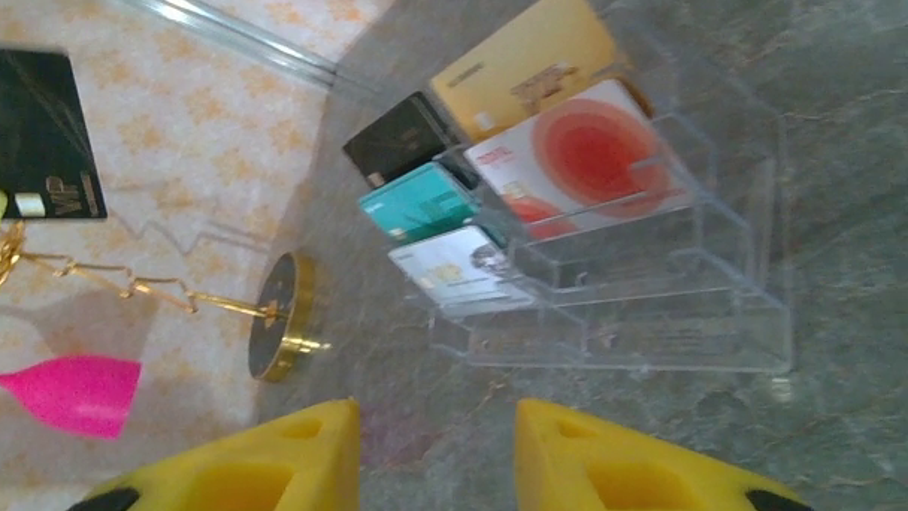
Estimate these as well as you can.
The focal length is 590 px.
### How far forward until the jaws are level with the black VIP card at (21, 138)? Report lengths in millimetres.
126 millimetres

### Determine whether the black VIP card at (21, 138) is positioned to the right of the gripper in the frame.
no

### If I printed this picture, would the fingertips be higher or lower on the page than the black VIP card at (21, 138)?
lower

